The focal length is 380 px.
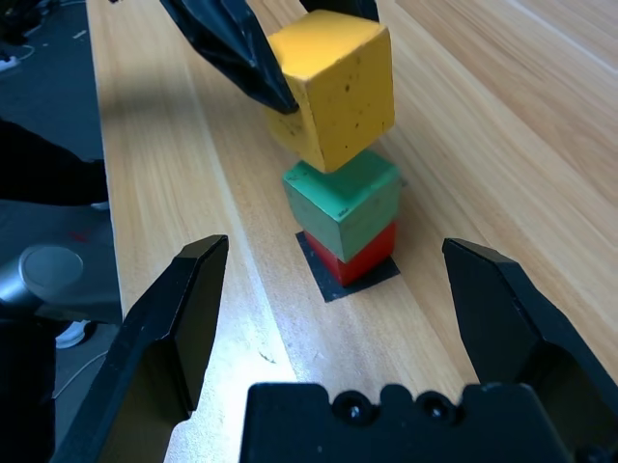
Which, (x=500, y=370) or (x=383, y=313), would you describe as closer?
(x=500, y=370)

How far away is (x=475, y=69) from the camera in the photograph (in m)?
0.305

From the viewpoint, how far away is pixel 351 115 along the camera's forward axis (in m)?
0.143

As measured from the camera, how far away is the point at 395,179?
175mm

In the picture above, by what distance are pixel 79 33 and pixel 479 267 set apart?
94.61 inches

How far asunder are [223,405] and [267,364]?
32 millimetres

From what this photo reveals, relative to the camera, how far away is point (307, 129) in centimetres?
14.1

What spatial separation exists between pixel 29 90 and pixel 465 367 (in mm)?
2139

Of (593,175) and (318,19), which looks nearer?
(318,19)

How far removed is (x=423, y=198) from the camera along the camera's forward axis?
0.829ft

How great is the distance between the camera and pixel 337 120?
0.459 feet

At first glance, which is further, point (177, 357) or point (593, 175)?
point (593, 175)

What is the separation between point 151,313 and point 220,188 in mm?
209

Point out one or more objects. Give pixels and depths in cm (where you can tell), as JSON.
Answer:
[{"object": "yellow block", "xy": [335, 84], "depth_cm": 13.2}, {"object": "green block", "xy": [343, 201], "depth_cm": 16.9}, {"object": "red block", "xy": [355, 258]}]

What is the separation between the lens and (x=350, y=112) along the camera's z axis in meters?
0.142

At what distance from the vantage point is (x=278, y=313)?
22.9 cm

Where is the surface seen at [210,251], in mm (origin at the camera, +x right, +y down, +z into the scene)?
(-27, 6, 111)

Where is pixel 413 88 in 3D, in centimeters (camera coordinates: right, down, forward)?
(8.9, -11.6, 30.6)
